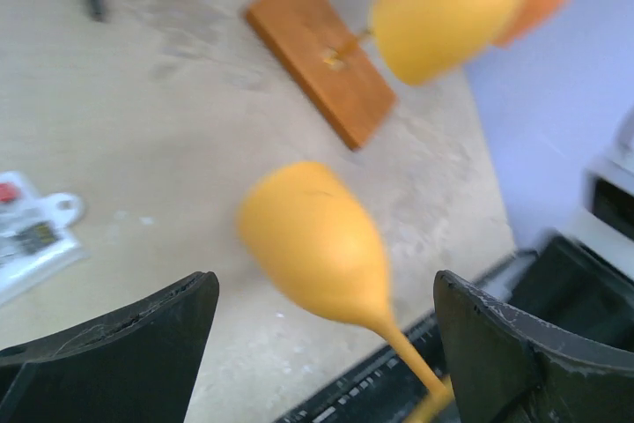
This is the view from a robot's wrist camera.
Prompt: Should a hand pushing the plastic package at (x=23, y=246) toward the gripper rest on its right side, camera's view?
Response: no

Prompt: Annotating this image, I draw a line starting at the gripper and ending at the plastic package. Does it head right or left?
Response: left

